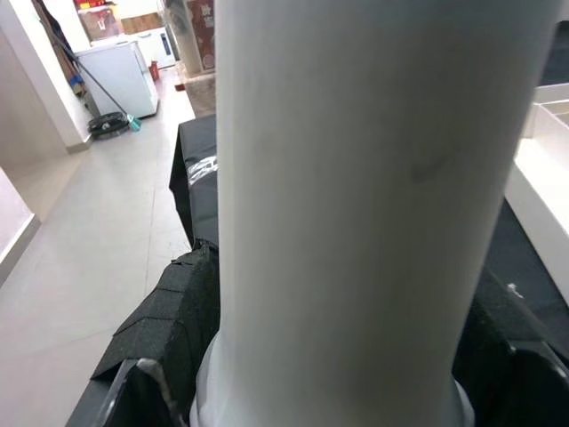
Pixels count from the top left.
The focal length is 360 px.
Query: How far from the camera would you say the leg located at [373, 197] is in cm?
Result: The estimated depth of the leg located at [373, 197] from the camera is 5.1 centimetres.
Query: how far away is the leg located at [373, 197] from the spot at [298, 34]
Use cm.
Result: The leg located at [373, 197] lies at a distance from the spot at [298, 34] of about 2.4 centimetres.
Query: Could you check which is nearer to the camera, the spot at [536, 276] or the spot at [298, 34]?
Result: Of the spot at [536, 276] and the spot at [298, 34], the shallower in depth is the spot at [298, 34].
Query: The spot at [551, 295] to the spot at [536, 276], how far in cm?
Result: The segment joining the spot at [551, 295] and the spot at [536, 276] has a length of 1.5 centimetres.
